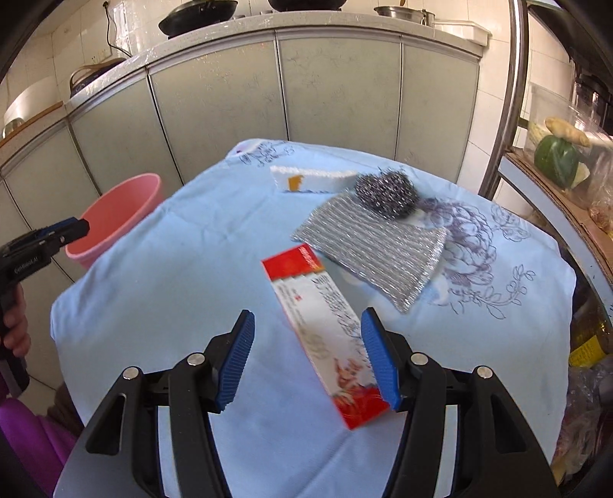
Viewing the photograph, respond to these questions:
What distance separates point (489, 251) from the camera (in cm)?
19.6

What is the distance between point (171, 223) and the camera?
0.263 metres

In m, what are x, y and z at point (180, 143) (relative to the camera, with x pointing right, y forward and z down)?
(-0.418, 0.635, -0.359)

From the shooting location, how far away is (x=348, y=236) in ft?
0.708

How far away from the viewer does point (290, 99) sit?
24.11 inches

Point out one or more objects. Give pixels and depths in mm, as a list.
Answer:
- light blue flowered cloth (172, 299): 189 mm
- round pink plastic bucket (114, 218): 380 mm
- silver woven scouring cloth (379, 252): 204 mm
- white foam block (310, 179): 260 mm
- long red-and-white cardboard box (326, 333): 138 mm
- steel wool ball (385, 191): 213 mm

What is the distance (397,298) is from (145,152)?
2.805ft

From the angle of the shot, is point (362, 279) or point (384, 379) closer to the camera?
point (384, 379)

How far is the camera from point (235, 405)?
12.9 cm

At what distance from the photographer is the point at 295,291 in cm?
16.1

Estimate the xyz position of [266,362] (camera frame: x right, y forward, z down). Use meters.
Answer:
(-0.029, 0.151, 0.077)

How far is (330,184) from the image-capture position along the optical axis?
0.261 meters

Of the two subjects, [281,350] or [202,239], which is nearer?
[281,350]

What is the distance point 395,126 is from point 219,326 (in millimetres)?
847

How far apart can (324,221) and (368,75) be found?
65.6 cm

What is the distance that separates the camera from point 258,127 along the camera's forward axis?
0.663 m

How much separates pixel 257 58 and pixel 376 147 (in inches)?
20.42

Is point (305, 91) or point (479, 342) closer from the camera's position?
point (479, 342)
